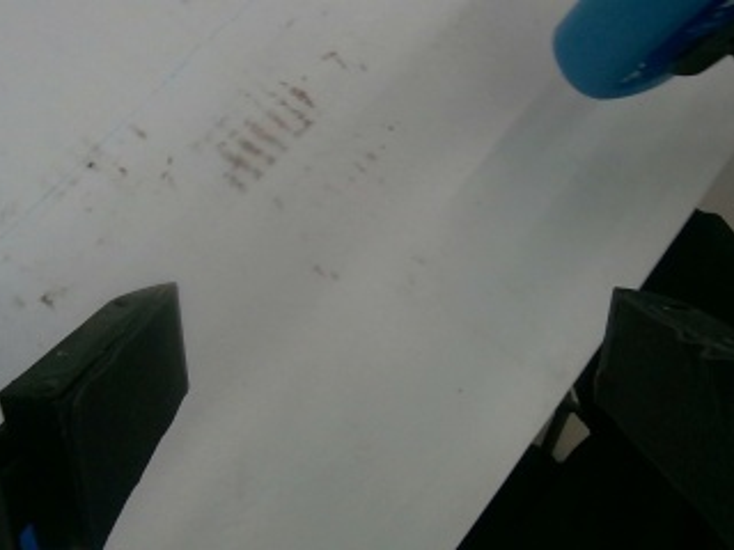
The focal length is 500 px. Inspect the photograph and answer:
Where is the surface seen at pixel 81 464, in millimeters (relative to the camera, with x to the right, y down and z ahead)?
(-36, 24, 61)

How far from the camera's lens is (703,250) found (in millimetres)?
452

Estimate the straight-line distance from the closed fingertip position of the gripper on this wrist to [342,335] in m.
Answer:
0.17

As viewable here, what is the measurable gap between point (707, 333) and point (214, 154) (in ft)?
0.84

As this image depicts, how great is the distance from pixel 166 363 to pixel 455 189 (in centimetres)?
24.9

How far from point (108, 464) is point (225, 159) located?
0.23 m

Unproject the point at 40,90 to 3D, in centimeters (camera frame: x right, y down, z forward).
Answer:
(-17.9, -10.1, 26.2)

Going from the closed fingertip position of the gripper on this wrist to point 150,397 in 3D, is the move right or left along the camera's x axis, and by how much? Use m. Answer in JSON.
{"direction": "left", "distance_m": 0.039}

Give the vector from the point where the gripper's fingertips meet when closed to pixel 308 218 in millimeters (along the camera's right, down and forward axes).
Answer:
(-37, -40, 172)

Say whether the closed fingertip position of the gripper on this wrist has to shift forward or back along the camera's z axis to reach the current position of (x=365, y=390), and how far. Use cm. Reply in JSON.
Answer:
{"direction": "forward", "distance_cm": 16.7}

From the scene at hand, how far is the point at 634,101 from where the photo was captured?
348 millimetres

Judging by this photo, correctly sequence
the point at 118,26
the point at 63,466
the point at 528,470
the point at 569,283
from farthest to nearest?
the point at 528,470
the point at 569,283
the point at 118,26
the point at 63,466

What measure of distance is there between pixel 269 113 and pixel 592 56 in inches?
6.67

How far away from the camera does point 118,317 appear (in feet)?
0.26

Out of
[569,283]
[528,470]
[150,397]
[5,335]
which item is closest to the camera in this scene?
[150,397]

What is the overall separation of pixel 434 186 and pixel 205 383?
175 millimetres

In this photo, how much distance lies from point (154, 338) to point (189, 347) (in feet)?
0.63

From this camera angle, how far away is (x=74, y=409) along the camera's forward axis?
0.196 ft

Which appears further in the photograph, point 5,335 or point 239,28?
point 239,28

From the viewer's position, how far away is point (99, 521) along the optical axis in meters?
0.07

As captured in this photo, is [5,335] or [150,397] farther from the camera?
[5,335]

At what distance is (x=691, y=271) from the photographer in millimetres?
444

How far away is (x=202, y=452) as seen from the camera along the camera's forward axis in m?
0.26

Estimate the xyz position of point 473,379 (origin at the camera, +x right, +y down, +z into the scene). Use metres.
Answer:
(0.062, 0.061, 0.296)

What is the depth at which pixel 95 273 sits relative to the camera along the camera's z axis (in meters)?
0.26

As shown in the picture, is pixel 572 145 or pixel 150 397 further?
pixel 572 145

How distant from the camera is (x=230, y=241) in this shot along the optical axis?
10.80 inches
